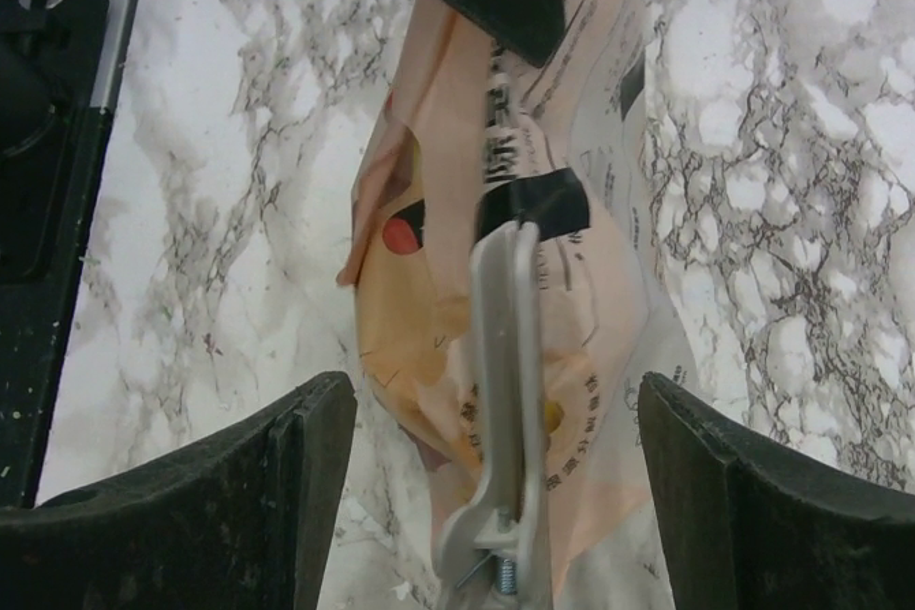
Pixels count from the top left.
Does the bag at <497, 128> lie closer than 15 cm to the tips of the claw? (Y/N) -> Y.
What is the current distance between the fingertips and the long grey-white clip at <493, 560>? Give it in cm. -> 4.1
